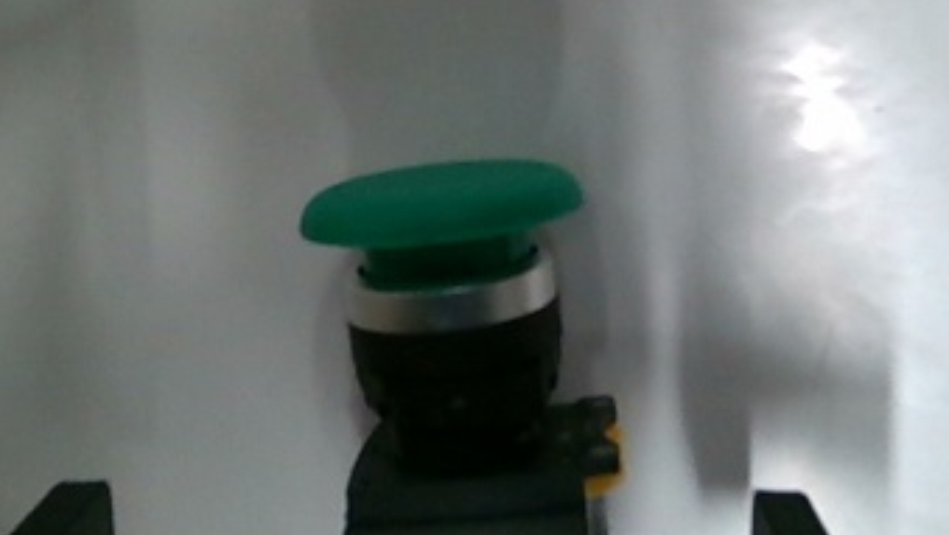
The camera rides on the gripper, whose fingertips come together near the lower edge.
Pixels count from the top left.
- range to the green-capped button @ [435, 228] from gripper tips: 0.044 m
